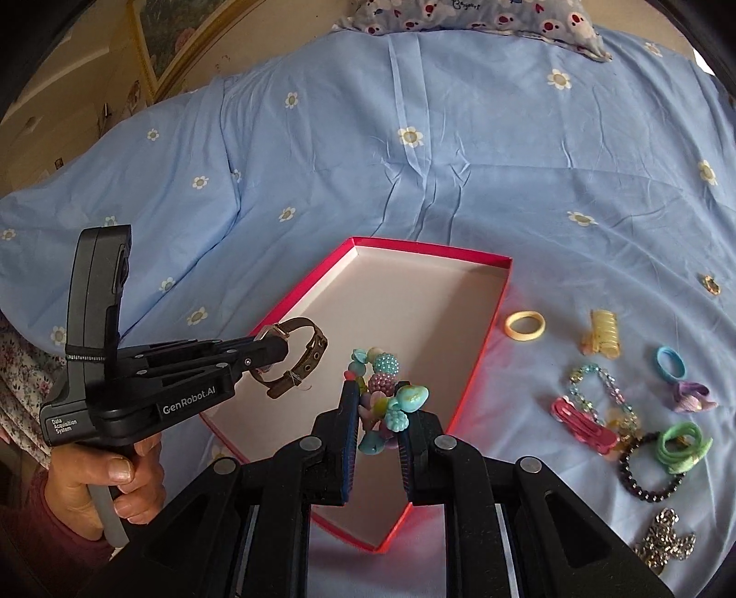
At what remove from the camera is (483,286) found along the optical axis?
28.0cm

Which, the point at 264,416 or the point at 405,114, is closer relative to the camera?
the point at 264,416

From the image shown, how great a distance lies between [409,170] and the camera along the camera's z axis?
466 mm

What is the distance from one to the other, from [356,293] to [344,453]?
260mm

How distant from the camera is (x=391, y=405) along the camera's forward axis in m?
0.10

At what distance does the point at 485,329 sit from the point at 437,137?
0.39 meters

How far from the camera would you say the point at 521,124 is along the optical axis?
36.1 cm

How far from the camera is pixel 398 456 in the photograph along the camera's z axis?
0.18 meters

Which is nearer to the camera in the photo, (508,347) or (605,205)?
(508,347)

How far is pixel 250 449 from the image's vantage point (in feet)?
0.68

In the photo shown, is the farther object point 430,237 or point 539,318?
point 430,237

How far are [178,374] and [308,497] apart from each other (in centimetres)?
10.3

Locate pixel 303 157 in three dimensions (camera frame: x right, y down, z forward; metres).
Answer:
(-0.163, -0.365, 0.567)

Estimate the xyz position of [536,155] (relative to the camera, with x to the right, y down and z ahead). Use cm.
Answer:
(27.4, -27.2, 36.5)

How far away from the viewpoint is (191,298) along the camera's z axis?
49.3 centimetres

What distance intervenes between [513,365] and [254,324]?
0.992 feet

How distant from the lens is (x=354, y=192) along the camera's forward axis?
20.56 inches
